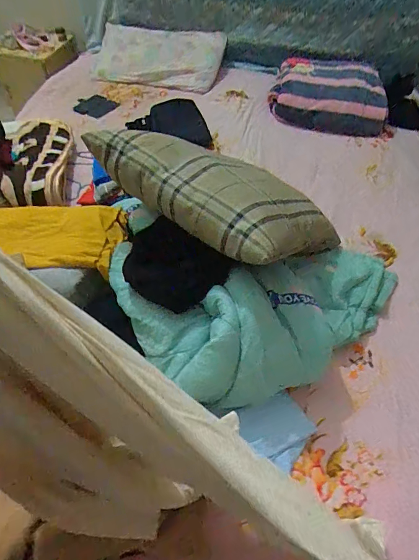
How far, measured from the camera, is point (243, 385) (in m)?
0.81

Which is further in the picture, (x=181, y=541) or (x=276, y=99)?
(x=276, y=99)

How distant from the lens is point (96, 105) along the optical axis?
1.65 metres

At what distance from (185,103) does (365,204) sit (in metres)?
0.88

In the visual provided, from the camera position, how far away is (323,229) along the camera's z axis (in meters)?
1.09

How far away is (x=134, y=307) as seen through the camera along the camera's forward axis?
87.4cm

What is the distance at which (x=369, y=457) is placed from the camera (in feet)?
2.69

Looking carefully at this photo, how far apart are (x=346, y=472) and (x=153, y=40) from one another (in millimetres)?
1794

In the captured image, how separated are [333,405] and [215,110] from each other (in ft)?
4.46

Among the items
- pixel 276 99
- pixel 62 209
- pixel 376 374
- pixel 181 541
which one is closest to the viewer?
pixel 181 541

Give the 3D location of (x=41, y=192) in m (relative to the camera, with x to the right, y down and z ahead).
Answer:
(-0.533, -0.279, 1.167)

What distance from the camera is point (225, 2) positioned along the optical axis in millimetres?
1328

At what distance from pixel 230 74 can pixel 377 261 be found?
1.01 meters

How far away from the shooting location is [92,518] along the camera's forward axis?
0.63m

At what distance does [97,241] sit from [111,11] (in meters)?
1.24

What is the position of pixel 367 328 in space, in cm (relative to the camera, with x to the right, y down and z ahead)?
(43.2, 13.1, 100.3)

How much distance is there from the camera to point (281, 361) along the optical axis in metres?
0.85

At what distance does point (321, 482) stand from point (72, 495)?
0.51 metres

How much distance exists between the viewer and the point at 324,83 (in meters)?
1.48

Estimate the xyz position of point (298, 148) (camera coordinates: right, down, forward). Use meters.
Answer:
(0.381, -0.562, 1.574)

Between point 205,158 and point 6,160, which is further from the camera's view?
point 6,160

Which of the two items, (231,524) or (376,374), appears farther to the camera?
(376,374)

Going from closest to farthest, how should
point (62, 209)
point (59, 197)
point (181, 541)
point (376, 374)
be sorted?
1. point (181, 541)
2. point (376, 374)
3. point (62, 209)
4. point (59, 197)
